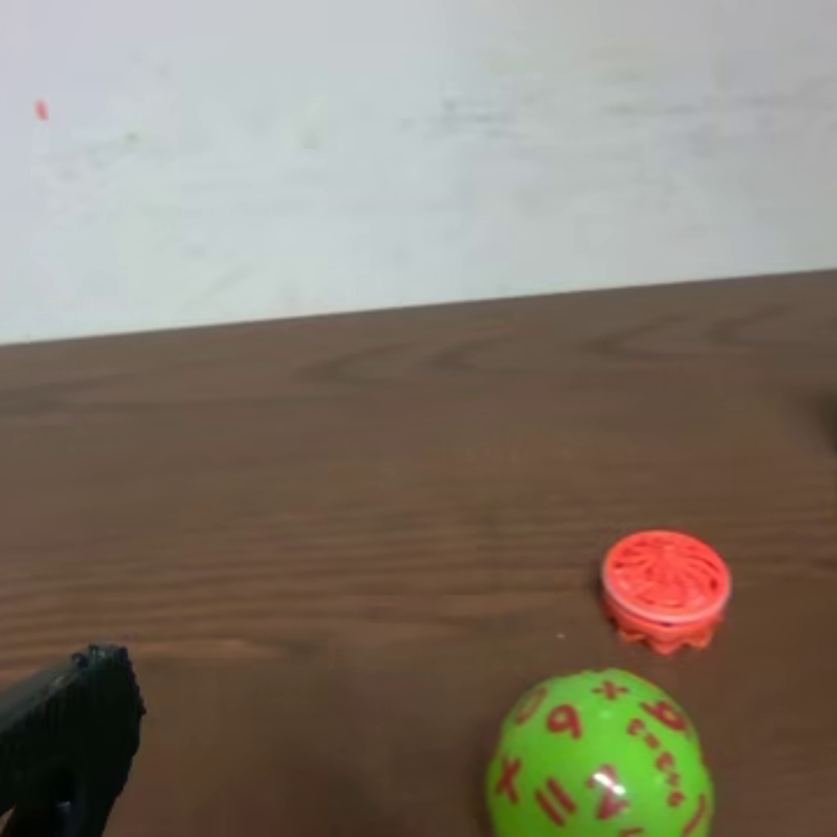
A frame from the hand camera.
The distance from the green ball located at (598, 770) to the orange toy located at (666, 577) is 5.0 inches.
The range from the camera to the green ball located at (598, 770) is 7.8 inches.
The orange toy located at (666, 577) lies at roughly 12.3 inches from the camera.
